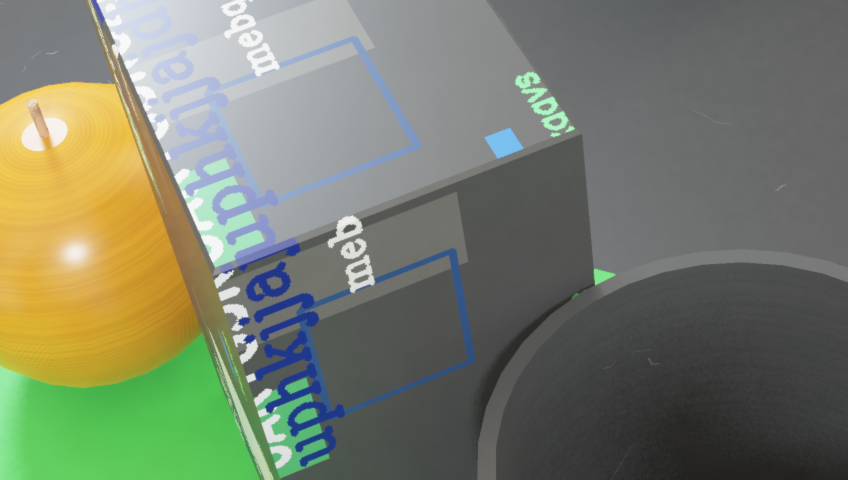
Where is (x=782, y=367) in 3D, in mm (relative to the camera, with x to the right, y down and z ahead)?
(66, 23, 327)

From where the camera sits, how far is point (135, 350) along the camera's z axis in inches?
16.49

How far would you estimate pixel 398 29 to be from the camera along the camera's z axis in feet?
1.00

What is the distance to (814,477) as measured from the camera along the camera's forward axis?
34.9 centimetres

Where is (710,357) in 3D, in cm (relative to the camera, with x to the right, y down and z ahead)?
(5.3, 2.2, 32.8)

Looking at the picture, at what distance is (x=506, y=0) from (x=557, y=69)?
109 millimetres

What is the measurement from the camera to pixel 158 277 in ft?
1.35

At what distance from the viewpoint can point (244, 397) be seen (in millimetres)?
331

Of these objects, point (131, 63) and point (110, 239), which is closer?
point (131, 63)

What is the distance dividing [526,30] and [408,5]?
132.8 centimetres

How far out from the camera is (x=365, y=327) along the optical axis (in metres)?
0.29

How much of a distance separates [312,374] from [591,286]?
0.169 ft

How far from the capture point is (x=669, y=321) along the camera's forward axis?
319mm

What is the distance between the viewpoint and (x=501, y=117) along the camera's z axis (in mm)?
287

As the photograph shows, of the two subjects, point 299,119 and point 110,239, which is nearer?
point 299,119

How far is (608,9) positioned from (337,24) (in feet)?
4.42

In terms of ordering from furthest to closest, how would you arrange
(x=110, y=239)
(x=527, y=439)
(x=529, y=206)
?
(x=110, y=239)
(x=527, y=439)
(x=529, y=206)

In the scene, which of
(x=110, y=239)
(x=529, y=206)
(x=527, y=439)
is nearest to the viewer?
(x=529, y=206)

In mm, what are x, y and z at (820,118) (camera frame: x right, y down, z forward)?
(335, -103, 1503)

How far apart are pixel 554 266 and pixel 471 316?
0.054 ft

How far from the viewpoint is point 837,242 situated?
141.1cm
